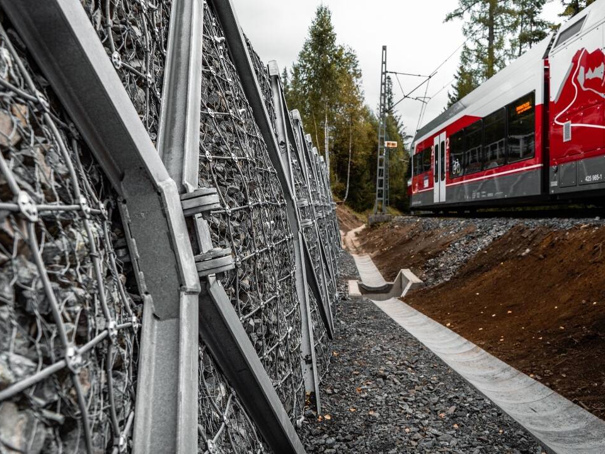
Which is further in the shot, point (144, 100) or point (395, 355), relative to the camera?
point (395, 355)

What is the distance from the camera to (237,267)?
2.31m

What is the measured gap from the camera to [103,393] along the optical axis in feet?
3.88

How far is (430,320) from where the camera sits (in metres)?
7.75

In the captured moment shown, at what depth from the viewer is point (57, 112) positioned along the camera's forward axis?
127 centimetres

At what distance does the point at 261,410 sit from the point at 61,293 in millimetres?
1332

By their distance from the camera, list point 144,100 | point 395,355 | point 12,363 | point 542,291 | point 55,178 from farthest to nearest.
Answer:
point 542,291
point 395,355
point 144,100
point 55,178
point 12,363

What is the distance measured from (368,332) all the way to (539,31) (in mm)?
30307

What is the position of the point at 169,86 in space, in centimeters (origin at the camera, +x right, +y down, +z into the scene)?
(-56, -59, 195)

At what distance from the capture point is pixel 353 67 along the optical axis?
48.0 metres

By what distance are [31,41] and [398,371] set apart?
4.36 metres

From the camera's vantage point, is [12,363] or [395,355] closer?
[12,363]

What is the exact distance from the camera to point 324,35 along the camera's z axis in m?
41.0

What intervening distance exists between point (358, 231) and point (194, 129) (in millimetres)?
35200

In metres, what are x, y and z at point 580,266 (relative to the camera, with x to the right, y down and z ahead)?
(4.13, 0.59, 6.76)

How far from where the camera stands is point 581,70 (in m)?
8.24

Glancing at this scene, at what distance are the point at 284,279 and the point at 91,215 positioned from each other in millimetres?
2061

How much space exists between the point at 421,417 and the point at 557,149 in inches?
293

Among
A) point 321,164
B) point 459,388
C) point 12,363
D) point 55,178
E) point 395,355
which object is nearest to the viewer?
point 12,363

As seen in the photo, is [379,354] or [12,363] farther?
[379,354]

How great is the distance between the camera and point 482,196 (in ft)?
42.6

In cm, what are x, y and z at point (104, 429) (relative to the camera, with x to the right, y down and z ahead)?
(-49, 50, 115)

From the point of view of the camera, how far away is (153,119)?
1805 mm
